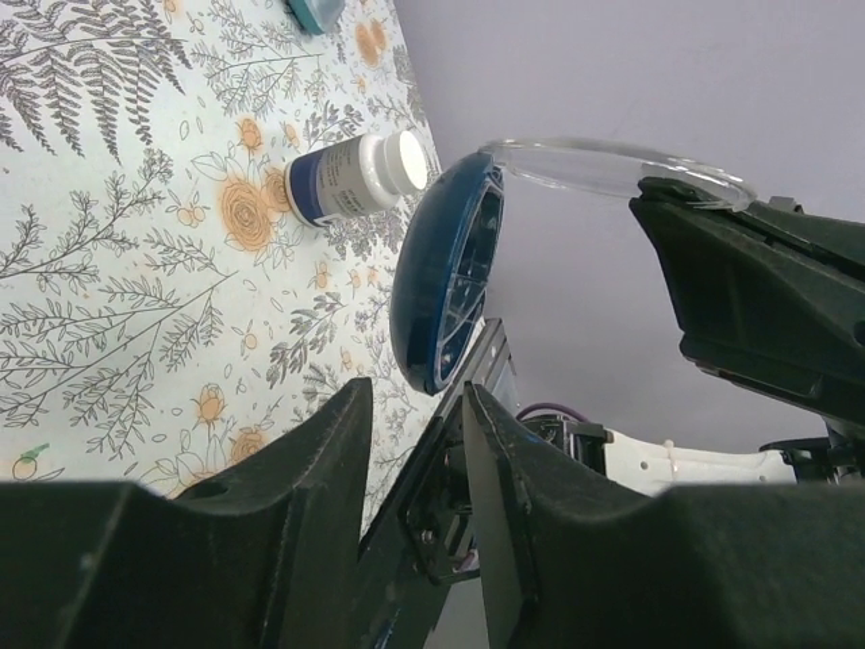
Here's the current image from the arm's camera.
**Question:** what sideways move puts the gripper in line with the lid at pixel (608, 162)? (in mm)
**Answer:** right 53 millimeters

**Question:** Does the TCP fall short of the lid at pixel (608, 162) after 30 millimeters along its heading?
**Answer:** yep

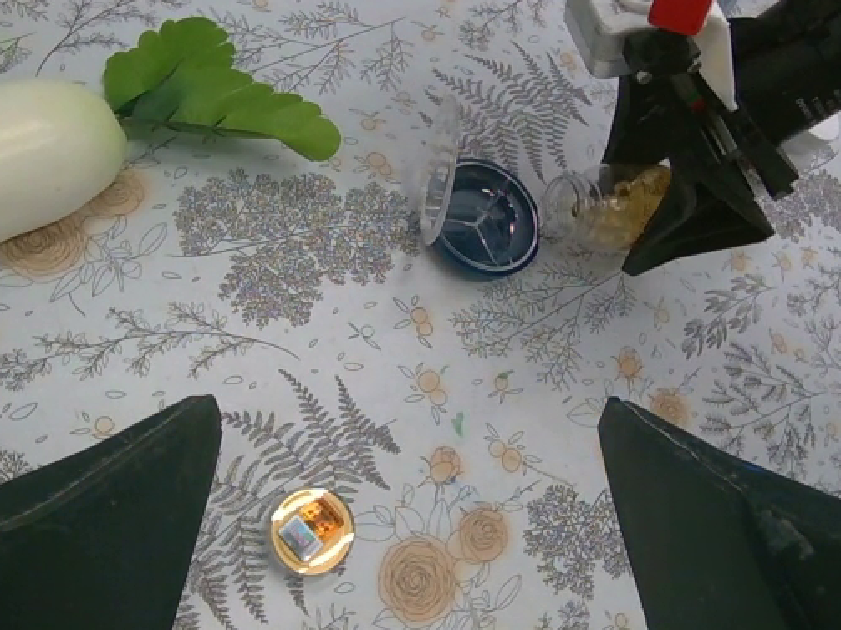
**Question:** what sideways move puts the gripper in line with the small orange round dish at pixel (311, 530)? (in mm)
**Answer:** left 45 millimeters

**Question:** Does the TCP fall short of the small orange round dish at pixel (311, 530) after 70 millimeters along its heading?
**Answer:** nope

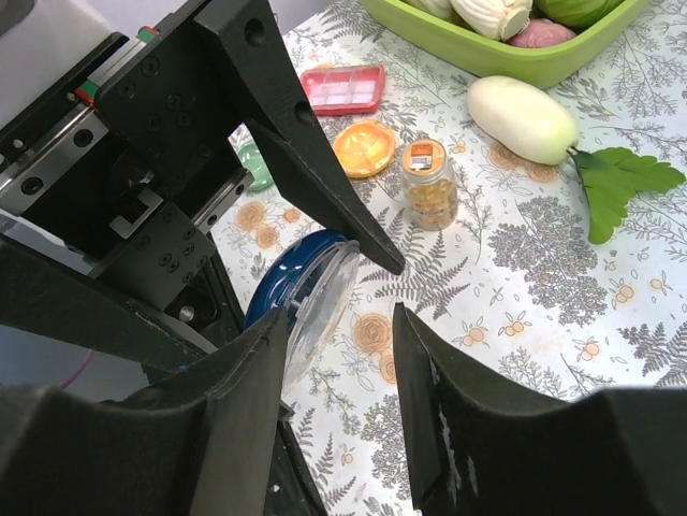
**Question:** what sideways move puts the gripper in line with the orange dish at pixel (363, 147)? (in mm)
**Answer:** right 22 millimeters

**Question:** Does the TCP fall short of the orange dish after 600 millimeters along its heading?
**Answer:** nope

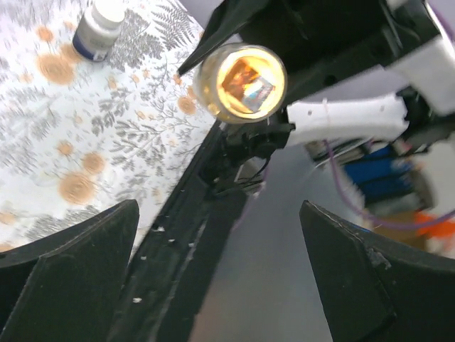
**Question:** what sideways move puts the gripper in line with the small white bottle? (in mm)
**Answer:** left 165 millimeters

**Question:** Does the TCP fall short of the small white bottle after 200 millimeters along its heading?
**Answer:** yep

